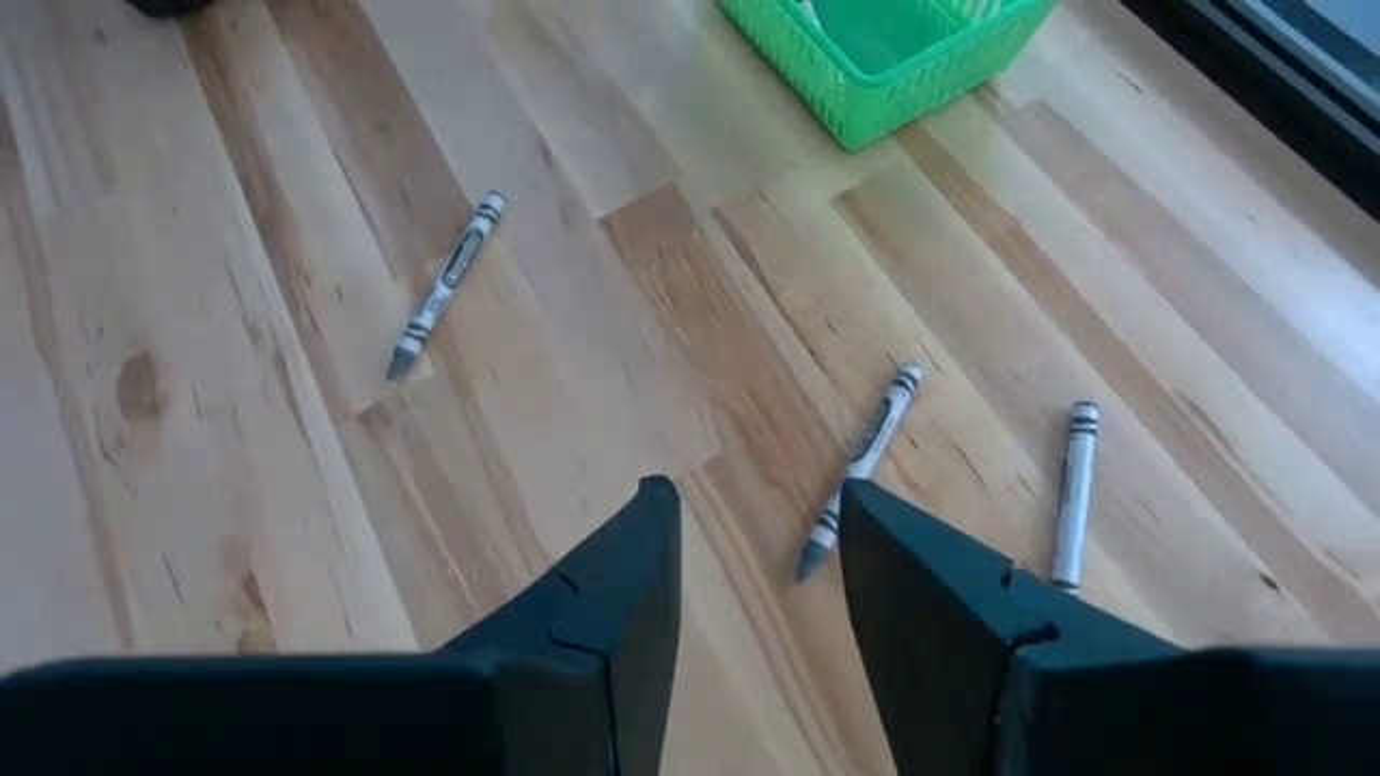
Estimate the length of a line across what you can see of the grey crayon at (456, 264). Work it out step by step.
Real span ≈ 9.3 cm
Endpoints: (390, 377), (499, 194)
Span in pixels = √((499 − 390)² + (377 − 194)²) = 213 px
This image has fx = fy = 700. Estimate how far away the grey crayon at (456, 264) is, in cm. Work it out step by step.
Distance = focal length × real span ÷ span in pixels = 700 × 9.3 ÷ 213 = 30.6 cm
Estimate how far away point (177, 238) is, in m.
0.310
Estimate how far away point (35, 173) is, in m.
0.327
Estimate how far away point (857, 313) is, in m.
0.281
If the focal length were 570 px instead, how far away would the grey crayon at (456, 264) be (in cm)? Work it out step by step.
Distance = focal length × real span ÷ span in pixels = 570 × 9.3 ÷ 213 = 24.9 cm
